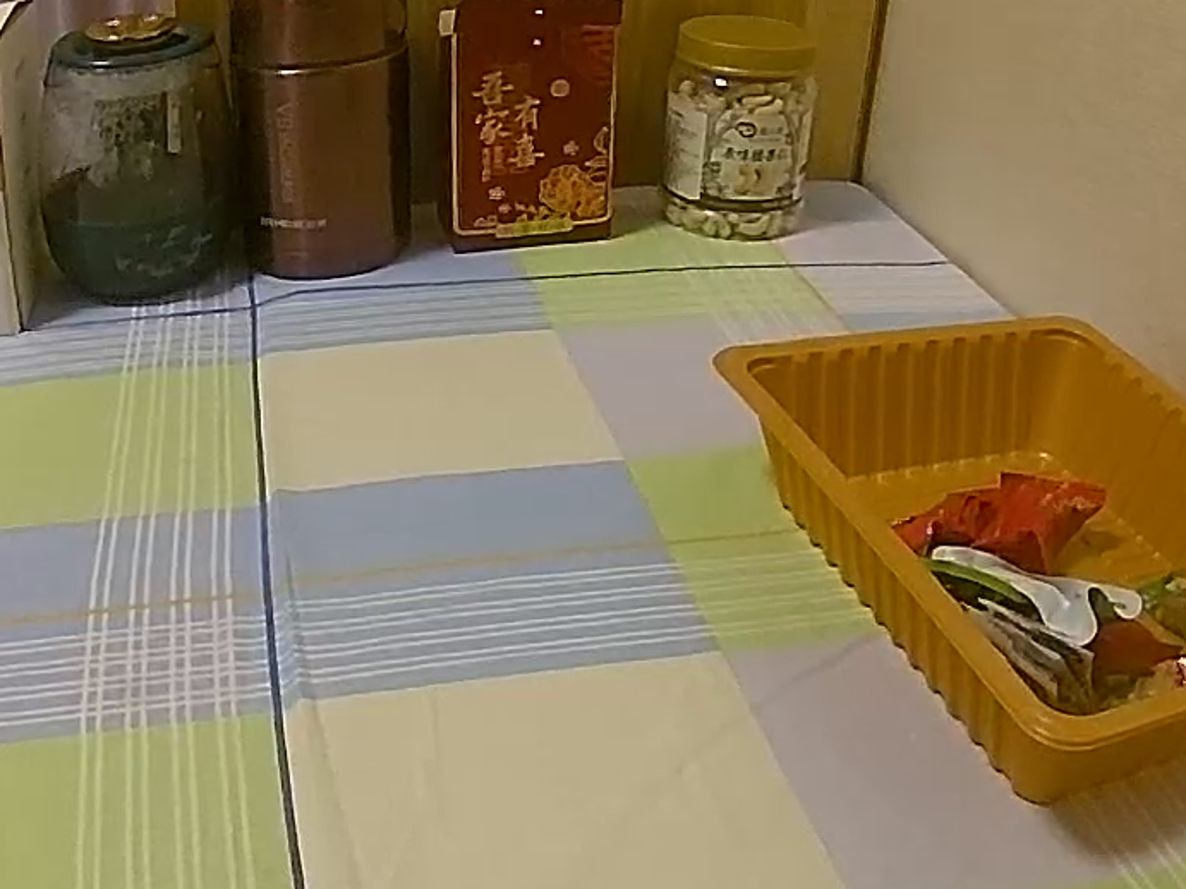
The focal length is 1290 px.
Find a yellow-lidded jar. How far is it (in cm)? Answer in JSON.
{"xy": [738, 88], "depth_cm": 79.0}
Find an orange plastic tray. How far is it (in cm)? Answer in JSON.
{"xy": [871, 421], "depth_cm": 61.3}
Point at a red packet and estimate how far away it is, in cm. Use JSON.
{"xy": [527, 66], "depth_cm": 73.5}
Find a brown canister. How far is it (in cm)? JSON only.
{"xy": [318, 26], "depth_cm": 67.2}
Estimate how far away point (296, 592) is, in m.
0.52
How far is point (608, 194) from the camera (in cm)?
81.1
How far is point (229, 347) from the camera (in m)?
0.69
